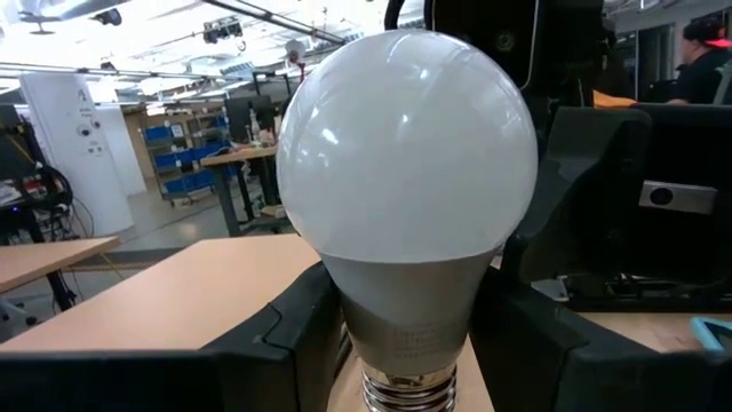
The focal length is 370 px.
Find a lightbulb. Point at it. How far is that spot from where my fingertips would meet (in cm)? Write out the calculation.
Where the fingertips would meet: at (403, 274), depth ≈ 11.0 cm
Lightbulb: at (407, 149), depth ≈ 6.8 cm
Ahead = object depth - fingertip depth = 6.8 - 11.0 = -4.2 cm
Right of the fingertips ≈ -0.3 cm
Down from the fingertips ≈ -3.0 cm
Distance = √(ahead² + right² + down²) = √((-4.2)² + (-0.3)² + (-3.0)²) = 5.2 cm
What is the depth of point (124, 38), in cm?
444.2
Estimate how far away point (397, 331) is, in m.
0.082
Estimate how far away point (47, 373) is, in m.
0.033
